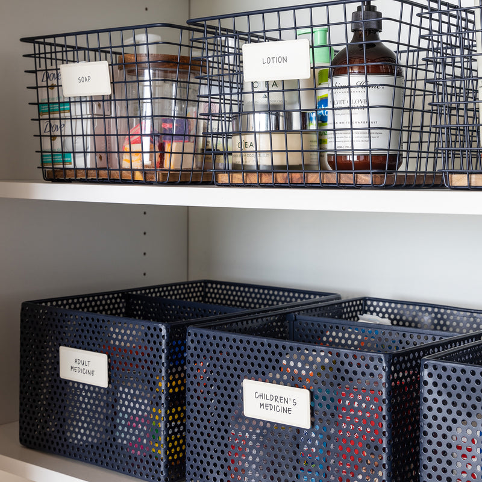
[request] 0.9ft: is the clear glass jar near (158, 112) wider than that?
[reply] No.
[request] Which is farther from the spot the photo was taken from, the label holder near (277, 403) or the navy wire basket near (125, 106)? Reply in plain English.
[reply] The navy wire basket is further away.
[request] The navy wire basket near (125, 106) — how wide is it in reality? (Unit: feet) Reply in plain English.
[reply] That'd be about 0.9ft.
